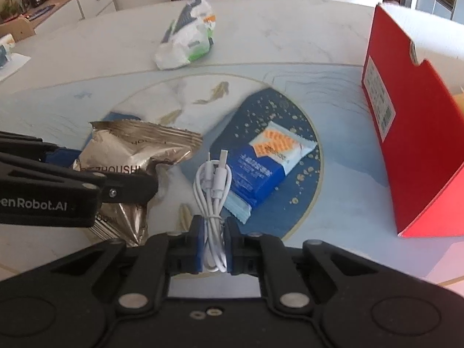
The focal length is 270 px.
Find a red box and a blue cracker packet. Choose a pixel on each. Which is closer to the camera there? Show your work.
Red box: at (450, 188), depth ≈ 11.9 cm
Blue cracker packet: at (258, 166), depth ≈ 21.9 cm
Depths: 11.9 < 21.9
Closer to the camera: red box
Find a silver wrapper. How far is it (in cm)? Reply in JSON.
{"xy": [125, 146], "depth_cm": 17.6}
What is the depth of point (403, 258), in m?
0.165
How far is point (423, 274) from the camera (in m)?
0.153
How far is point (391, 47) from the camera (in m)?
0.200
